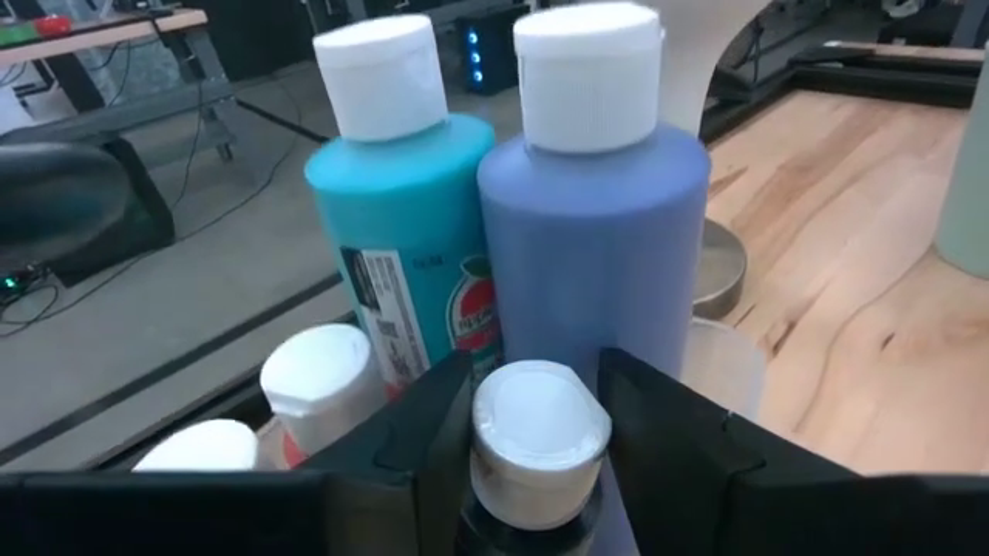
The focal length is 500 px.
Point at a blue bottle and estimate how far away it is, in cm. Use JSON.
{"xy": [595, 183], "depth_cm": 8.9}
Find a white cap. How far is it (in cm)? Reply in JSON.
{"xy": [376, 54], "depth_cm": 10.4}
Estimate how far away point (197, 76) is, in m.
2.482
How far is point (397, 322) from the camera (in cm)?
13.1
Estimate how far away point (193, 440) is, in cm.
10.4
